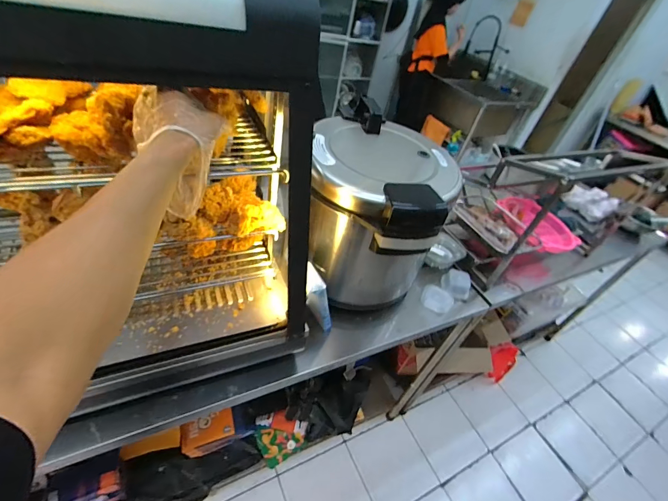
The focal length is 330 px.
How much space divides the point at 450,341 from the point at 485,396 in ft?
2.901

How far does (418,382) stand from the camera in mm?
1328

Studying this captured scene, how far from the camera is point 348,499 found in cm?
130.8

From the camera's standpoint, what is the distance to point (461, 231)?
1.201 metres

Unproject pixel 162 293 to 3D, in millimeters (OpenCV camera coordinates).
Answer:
(-336, 84, 657)

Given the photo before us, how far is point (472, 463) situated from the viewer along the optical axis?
1.484m

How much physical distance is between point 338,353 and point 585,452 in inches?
62.09

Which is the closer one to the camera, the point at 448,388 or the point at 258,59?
the point at 258,59

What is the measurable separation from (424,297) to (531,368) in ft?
4.805

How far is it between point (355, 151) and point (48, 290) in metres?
0.714

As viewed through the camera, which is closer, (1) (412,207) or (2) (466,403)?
(1) (412,207)

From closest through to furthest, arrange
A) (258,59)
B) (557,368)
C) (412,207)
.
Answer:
(258,59) < (412,207) < (557,368)

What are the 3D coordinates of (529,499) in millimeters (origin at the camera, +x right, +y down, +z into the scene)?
(813, 1038, 1393)

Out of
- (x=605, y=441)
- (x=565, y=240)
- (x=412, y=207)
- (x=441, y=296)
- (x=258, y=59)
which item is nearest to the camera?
(x=258, y=59)

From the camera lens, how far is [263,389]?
0.691 meters

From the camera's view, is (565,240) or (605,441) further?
(605,441)

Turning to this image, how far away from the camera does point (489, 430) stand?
1.606 m

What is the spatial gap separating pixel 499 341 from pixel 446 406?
1.393 ft

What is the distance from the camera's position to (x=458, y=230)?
1206 millimetres

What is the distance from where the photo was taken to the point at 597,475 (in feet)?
4.942

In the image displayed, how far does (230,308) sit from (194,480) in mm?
881

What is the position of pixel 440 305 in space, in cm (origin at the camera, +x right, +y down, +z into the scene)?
(30.3, 15.6, 95.1)

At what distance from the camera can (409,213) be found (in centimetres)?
61.4
